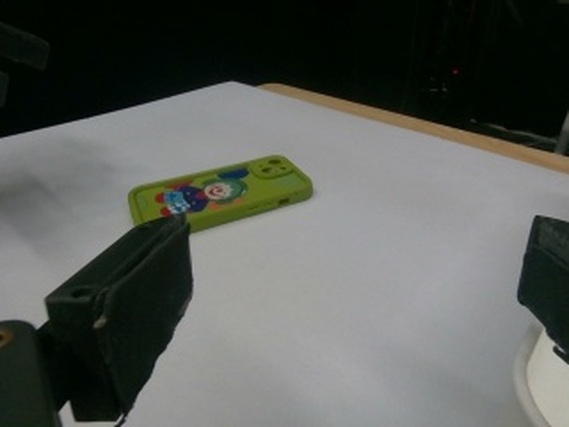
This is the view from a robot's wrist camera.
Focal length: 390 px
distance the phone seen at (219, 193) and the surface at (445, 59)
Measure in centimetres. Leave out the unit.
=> 194.1
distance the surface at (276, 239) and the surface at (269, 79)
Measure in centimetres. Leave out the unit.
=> 147.4
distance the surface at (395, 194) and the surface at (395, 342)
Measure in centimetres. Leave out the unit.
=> 16.6
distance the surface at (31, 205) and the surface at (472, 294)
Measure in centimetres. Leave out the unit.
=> 36.9
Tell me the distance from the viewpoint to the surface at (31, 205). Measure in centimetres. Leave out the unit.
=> 36.0
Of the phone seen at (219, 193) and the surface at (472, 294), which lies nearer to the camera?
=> surface at (472, 294)
